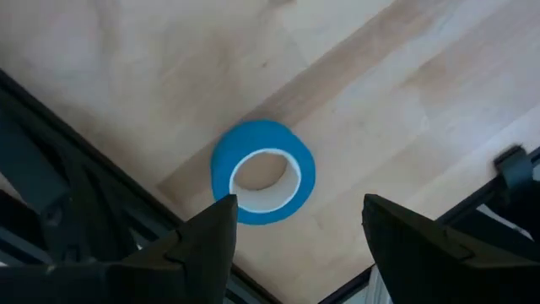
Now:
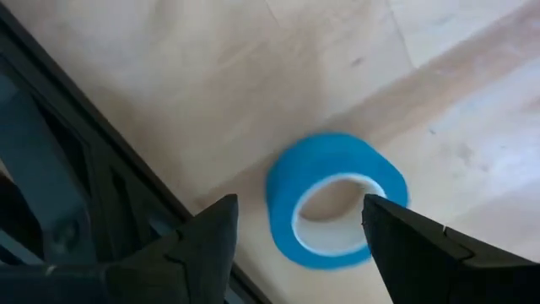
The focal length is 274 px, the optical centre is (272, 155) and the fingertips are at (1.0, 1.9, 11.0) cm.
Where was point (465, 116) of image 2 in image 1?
[353, 97]
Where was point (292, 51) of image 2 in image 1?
[214, 61]
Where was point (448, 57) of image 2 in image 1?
[332, 54]
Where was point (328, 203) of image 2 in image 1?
[261, 174]
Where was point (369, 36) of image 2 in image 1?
[270, 45]
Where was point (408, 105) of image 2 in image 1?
[309, 94]
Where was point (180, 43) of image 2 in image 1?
[125, 63]
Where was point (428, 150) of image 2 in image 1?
[331, 125]
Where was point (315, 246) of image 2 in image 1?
[250, 206]
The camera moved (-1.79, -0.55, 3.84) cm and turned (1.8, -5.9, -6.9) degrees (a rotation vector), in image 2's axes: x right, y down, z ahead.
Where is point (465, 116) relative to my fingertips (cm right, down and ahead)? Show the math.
In image 1: (353, 97)
Lens distortion: small
Corrected for the turn = (353, 97) rotated by (-1.8, 5.9, 6.9) degrees = (390, 116)
Disparity in x = 390 − 465 = -75 px
Pixels from centre = 390 − 272 = 118 px
Depth = (focal length × move right − pixels from centre × move ahead) ÷ disparity = (274 × (-1.79) − 118 × 3.84) ÷ (-75) = (-490.46 − 453.12) ÷ (-75) = -943.58 ÷ (-75) = 12.6 cm
Right of the camera = (x − centre x) × depth ÷ focal length = (465 − 272) × 12.6 ÷ 274 = 8.9 cm
Down from the camera = (y − centre y) × depth ÷ focal length = (116 − 155) × 12.6 ÷ 274 = -1.8 cm
Offset = (right, down, depth) − fingertips = (8.9, -1.8, 12.6) − (1.0, 1.9, 11.0) = (7.9, -3.7, 1.6) cm
Between the fingers? no
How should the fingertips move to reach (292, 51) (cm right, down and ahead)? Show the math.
In image 1: (214, 61)
Lens distortion: small
Corrected for the turn = (214, 61) rotated by (-1.8, 5.9, 6.9) degrees = (254, 67)
Disparity in x = 254 − 292 = -38 px
Pixels from centre = 254 − 272 = -18 px
Depth = (focal length × move right − pixels from centre × move ahead) ÷ disparity = (274 × (-1.79) − (-18) × 3.84) ÷ (-38) = (-490.46 − (-69.12)) ÷ (-38) = -421.34 ÷ (-38) = 11.1 cm
Right of the camera = (x − centre x) × depth ÷ focal length = (292 − 272) × 11.1 ÷ 274 = 0.8 cm
Down from the camera = (y − centre y) × depth ÷ focal length = (51 − 155) × 11.1 ÷ 274 = -4.2 cm
Offset = (right, down, depth) − fingertips = (0.8, -4.2, 11.1) − (1.0, 1.9, 11.0) = (-0.2, -6.1, 0.1) cm
Between the fingers? no
